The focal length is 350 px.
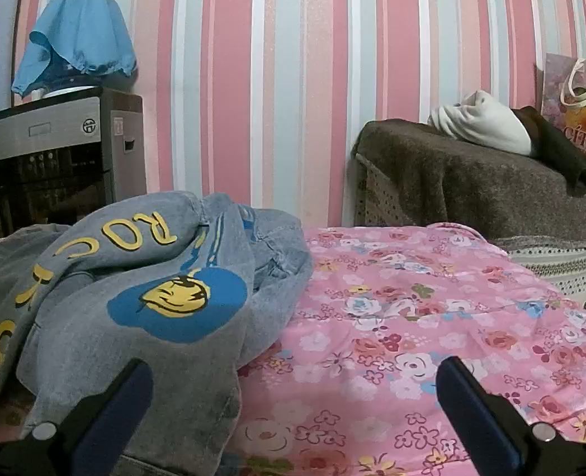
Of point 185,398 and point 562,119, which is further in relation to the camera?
point 562,119

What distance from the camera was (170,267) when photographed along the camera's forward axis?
0.32m

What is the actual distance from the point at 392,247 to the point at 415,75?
0.73 metres

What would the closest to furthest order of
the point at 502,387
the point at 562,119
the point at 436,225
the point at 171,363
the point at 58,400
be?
the point at 58,400
the point at 171,363
the point at 502,387
the point at 436,225
the point at 562,119

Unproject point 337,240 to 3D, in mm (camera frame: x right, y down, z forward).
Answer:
(70, 4, 536)

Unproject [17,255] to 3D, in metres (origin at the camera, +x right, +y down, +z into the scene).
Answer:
(-0.303, 0.014, 0.290)

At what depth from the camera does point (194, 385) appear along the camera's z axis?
0.15 metres

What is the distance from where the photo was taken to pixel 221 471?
0.16m

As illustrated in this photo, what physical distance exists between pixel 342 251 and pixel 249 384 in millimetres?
293

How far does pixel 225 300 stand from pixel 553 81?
132.9 cm

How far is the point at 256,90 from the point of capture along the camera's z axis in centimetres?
93.2

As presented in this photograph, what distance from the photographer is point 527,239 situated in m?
0.57

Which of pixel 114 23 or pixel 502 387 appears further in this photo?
pixel 114 23

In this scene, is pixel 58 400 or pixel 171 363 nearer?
pixel 58 400

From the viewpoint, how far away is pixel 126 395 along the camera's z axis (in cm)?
8.2

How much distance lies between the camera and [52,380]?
0.12 metres

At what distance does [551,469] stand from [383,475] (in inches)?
5.27

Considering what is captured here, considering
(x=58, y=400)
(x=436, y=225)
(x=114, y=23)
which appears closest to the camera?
(x=58, y=400)

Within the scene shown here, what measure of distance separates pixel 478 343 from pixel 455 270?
0.18m

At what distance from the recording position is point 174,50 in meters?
0.87

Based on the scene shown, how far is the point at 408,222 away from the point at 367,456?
0.56 meters

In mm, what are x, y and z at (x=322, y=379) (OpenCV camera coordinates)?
(21, 101, 232)

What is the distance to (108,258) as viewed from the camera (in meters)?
0.26
